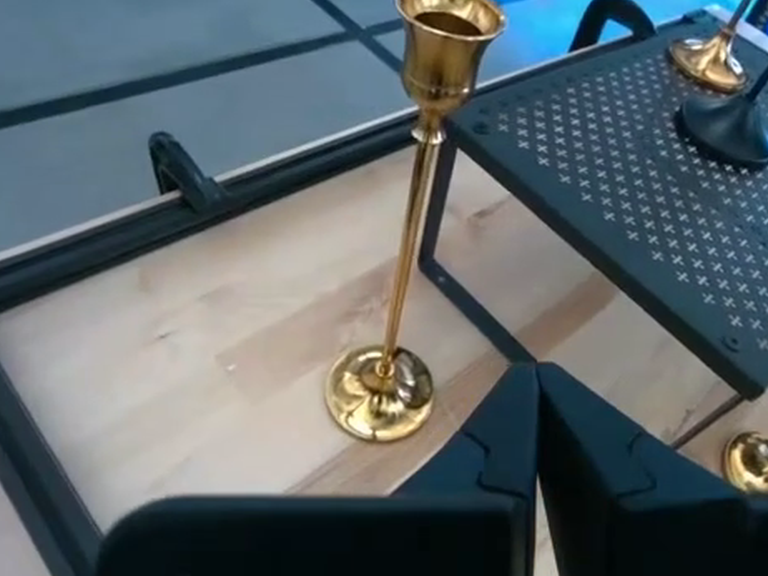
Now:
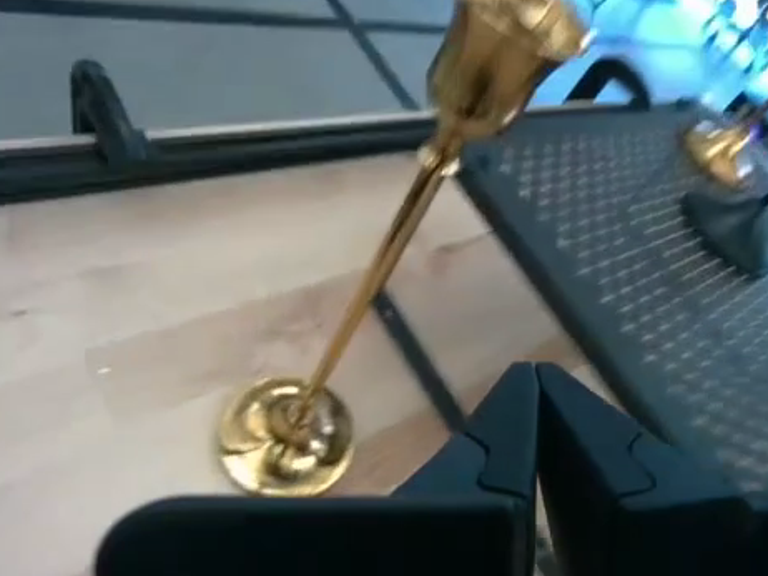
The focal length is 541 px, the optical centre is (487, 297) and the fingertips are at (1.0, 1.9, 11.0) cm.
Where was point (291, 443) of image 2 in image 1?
[384, 392]
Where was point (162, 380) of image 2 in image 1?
[274, 367]
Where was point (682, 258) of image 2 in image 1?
[682, 167]
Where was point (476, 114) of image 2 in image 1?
[441, 94]
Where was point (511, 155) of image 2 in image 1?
[506, 115]
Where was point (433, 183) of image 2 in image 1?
[428, 156]
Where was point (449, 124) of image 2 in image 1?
[426, 106]
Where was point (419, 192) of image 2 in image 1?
[420, 167]
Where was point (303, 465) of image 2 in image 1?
[396, 408]
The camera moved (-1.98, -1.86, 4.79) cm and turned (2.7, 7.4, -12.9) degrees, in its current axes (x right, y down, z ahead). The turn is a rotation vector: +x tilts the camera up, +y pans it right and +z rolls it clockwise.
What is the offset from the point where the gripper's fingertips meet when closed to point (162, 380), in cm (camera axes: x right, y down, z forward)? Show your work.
Match in image 1: (274, 367)
Lens distortion: small
With the camera's turn undone = (274, 367) rotated by (-2.7, -7.4, 12.9) degrees = (173, 337)
Shift in y = 337 - 380 = -43 px
Pixels from centre = 337 - 297 = 40 px
Depth = (focal length * move down - pixels from centre * move ahead) / shift = (541 * (-1.86) - 40 * 4.79) / (-43) = (-1006.26 - 191.6) / (-43) = -1197.86 / (-43) = 27.9 cm
Right of the camera ~ -17.0 cm
Down from the camera ~ 4.3 cm
Offset = (right, down, depth) - fingertips = (-17.0, 4.3, 27.9) - (1.0, 1.9, 11.0) = (-18.0, 2.4, 16.9) cm
Between the fingers? no
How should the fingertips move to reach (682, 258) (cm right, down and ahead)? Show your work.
Match in image 1: (682, 167)
Lens distortion: small
With the camera's turn undone = (682, 167) rotated by (-2.7, -7.4, 12.9) degrees = (625, 235)
Shift in x = 625 - 682 = -57 px
Pixels from centre = 625 - 487 = 138 px
Depth = (focal length * move right - pixels from centre * move ahead) / shift = (541 * (-1.98) - 138 * 4.79) / (-57) = (-1071.18 - 661.02) / (-57) = -1732.2 / (-57) = 30.4 cm
Right of the camera = (x - centre x) * depth / focal length = (682 - 487) * 30.4 / 541 = 11.0 cm
Down from the camera = (y - centre y) * depth / focal length = (258 - 297) * 30.4 / 541 = -2.2 cm
Offset = (right, down, depth) - fingertips = (11.0, -2.2, 30.4) - (1.0, 1.9, 11.0) = (10.0, -4.1, 19.4) cm
Between the fingers? no
